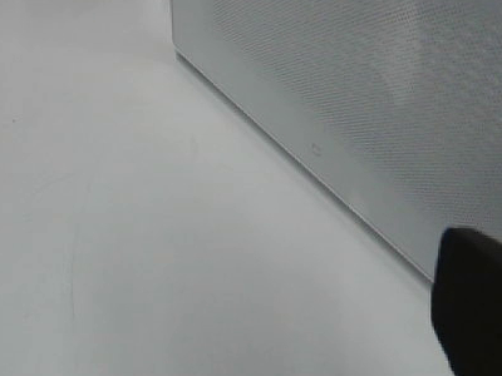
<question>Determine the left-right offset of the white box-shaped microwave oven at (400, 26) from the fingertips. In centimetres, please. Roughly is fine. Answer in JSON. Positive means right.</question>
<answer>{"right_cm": 11}</answer>
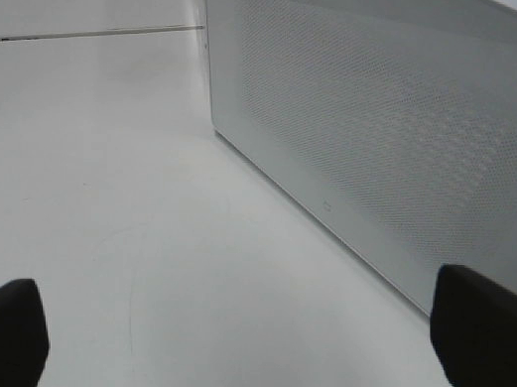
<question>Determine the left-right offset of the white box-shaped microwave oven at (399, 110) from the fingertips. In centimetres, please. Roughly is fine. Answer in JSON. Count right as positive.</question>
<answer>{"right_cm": 10}</answer>
